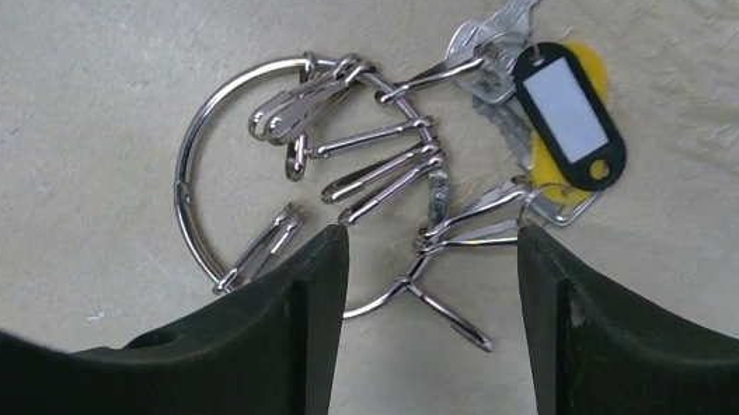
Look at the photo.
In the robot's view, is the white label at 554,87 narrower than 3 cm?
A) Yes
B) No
A) Yes
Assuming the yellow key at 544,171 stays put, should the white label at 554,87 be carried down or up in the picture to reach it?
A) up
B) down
B) down
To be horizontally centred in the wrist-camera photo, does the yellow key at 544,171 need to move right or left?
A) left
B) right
A) left
